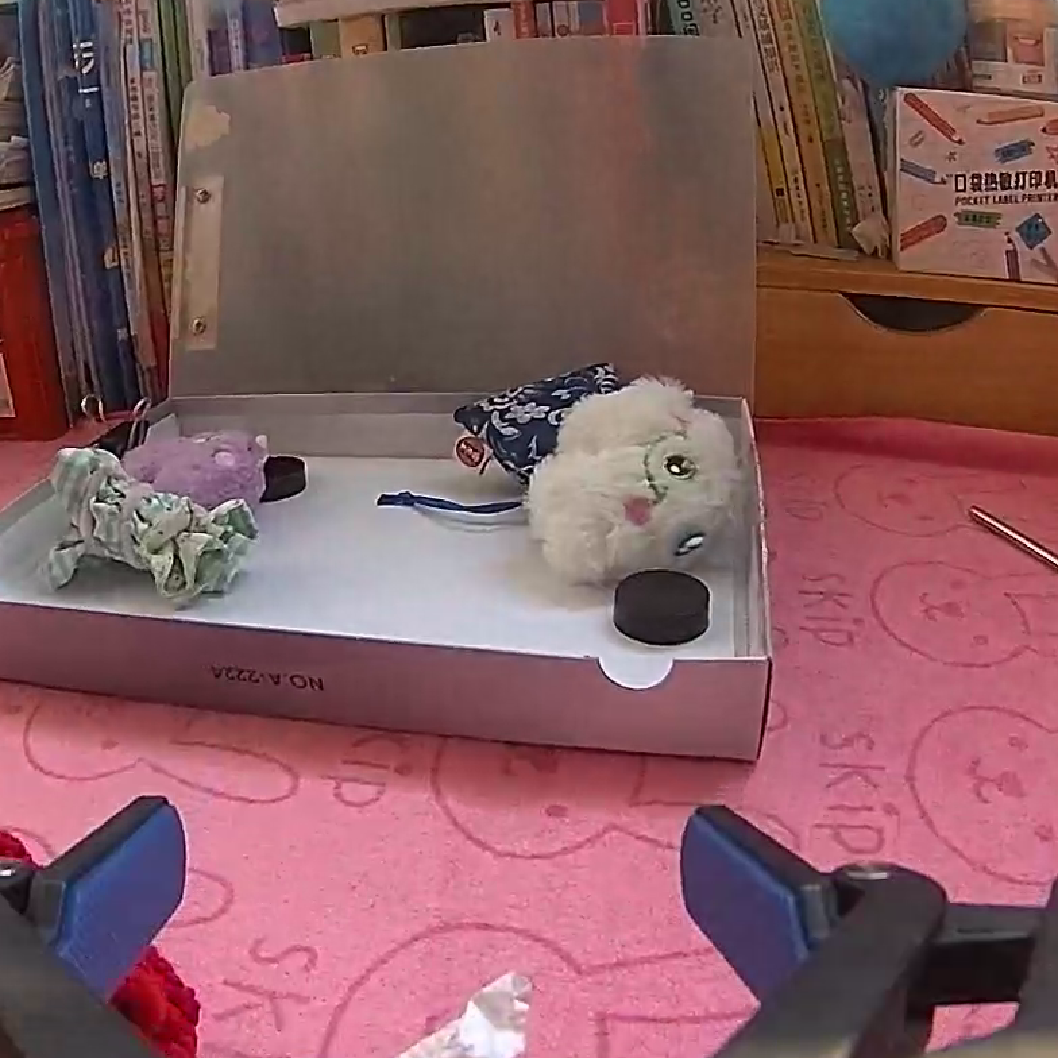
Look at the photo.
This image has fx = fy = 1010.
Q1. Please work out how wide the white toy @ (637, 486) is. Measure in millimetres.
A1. 82 millimetres

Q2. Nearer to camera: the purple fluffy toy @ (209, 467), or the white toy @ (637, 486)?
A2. The white toy

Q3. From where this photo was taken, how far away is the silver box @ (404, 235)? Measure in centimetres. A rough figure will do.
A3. 49 centimetres

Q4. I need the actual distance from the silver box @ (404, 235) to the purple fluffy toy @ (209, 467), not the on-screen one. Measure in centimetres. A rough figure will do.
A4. 17 centimetres

